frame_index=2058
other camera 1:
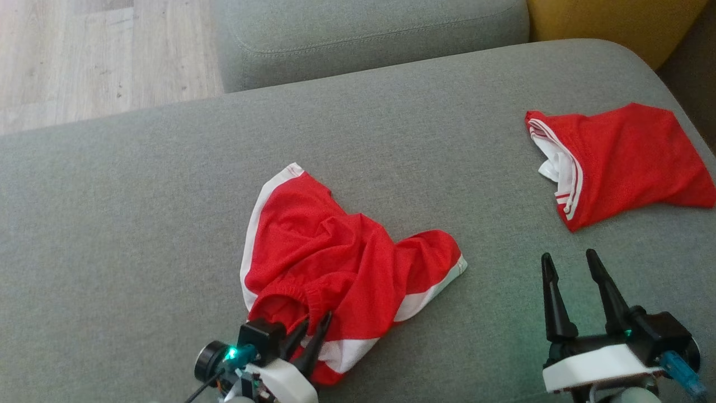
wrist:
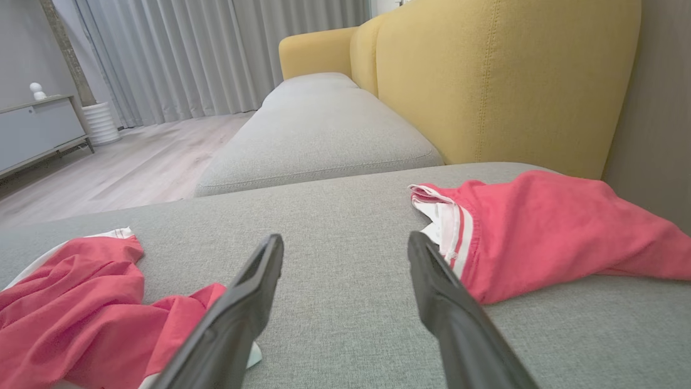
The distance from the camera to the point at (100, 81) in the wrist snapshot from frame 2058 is 3.26 meters.
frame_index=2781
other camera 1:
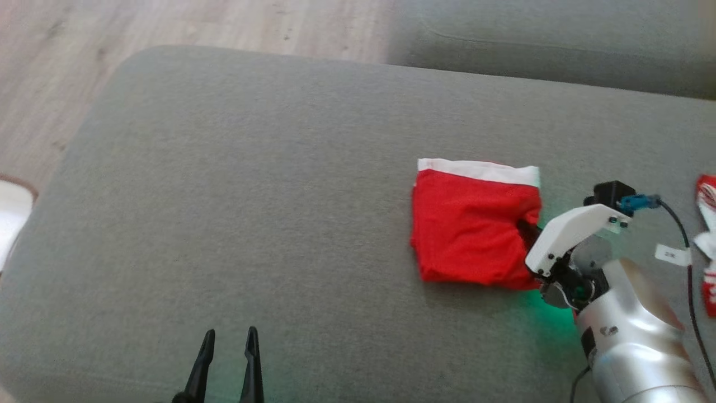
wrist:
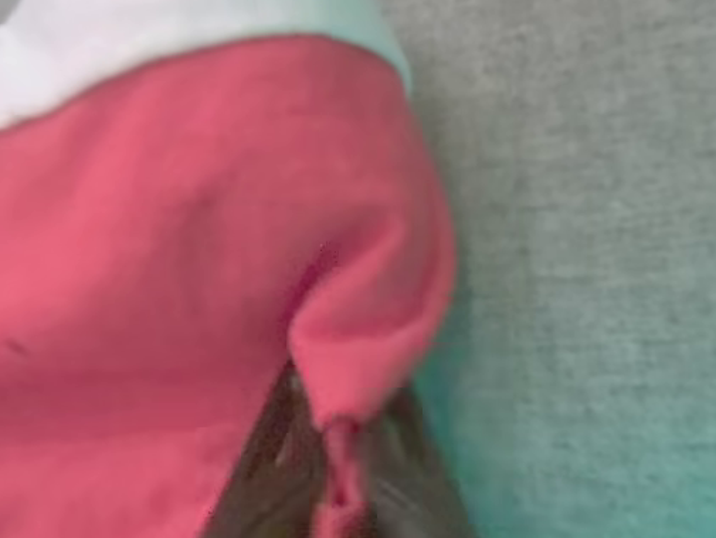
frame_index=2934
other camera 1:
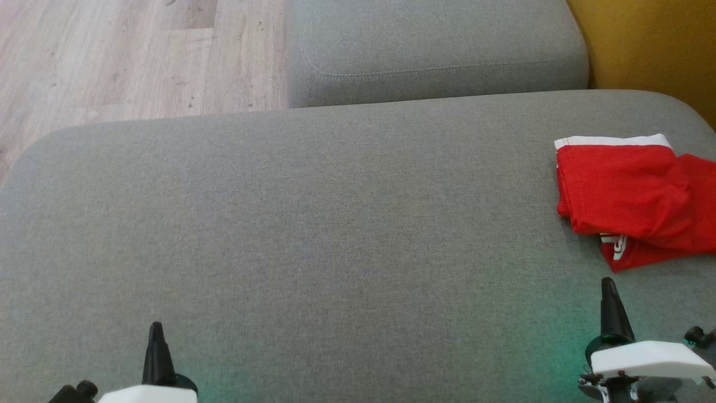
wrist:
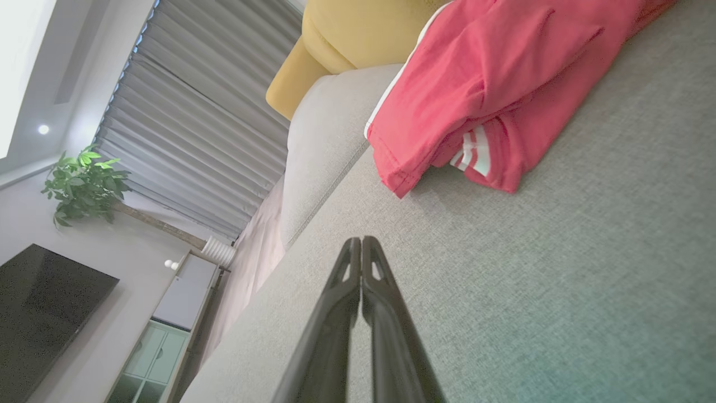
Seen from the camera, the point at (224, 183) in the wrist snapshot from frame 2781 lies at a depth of 0.08 meters.
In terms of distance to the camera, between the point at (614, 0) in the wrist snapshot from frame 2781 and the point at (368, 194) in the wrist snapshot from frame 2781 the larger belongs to the point at (614, 0) in the wrist snapshot from frame 2781.
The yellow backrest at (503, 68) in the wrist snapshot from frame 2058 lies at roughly 0.55 meters from the camera.
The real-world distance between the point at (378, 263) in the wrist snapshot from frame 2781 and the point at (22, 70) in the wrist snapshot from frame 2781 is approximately 0.06 meters.
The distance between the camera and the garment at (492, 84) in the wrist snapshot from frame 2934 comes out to 0.15 meters.
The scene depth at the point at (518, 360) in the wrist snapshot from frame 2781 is 0.09 meters.
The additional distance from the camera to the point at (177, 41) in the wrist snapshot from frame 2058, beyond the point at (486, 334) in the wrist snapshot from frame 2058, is 3.24 meters.
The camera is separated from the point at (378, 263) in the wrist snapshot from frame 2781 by 0.08 meters.
